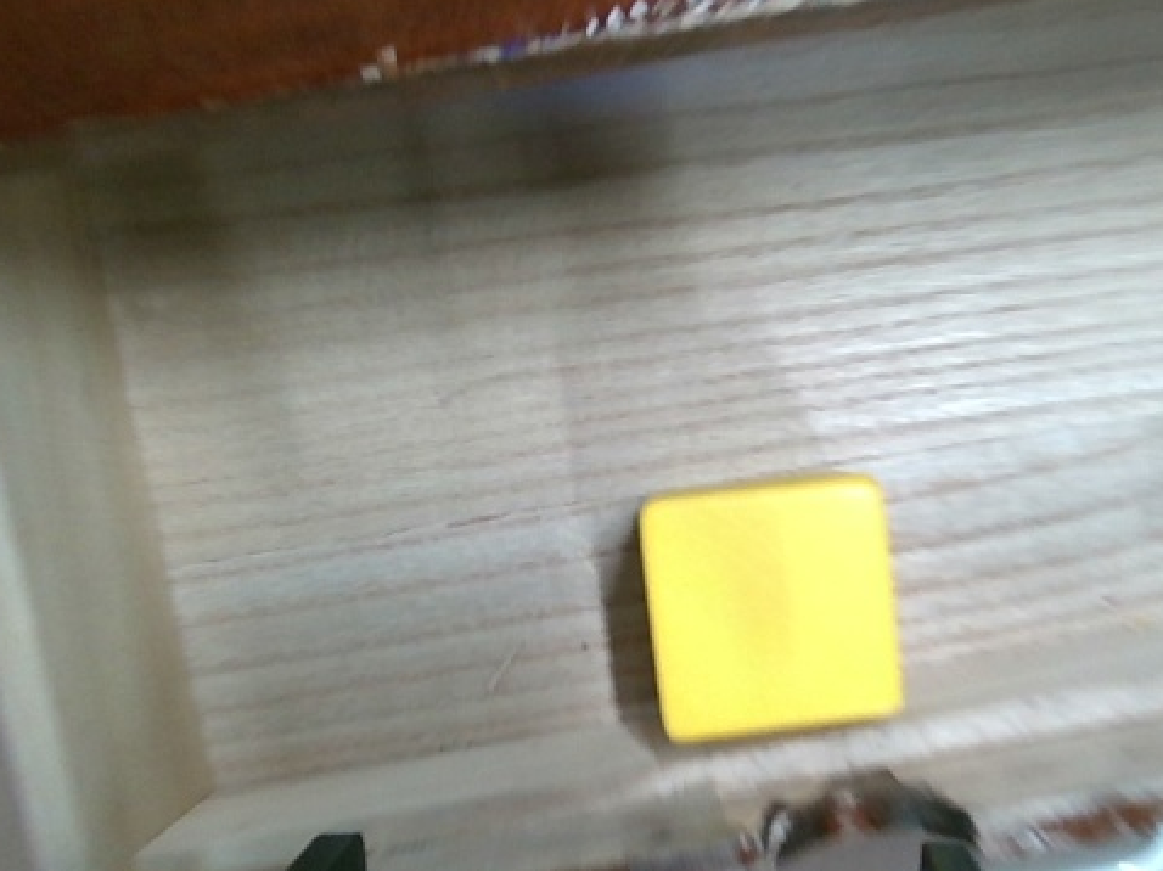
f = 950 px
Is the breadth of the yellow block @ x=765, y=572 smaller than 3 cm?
no

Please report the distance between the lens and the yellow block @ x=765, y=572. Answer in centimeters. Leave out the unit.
19.9

